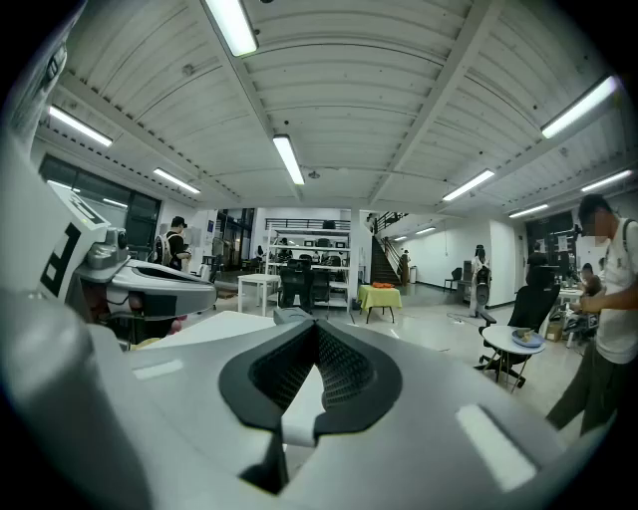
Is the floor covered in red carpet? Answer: No, the floor is pale and smooth.
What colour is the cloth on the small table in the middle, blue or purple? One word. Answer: Yellow
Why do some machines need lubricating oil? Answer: Oil reduces friction and wear between moving parts.
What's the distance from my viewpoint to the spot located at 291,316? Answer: The depth at the spot located at 291,316 is 0.70 metres.
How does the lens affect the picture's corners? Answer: The corners are dark and the view is curved, as with a fisheye lens.
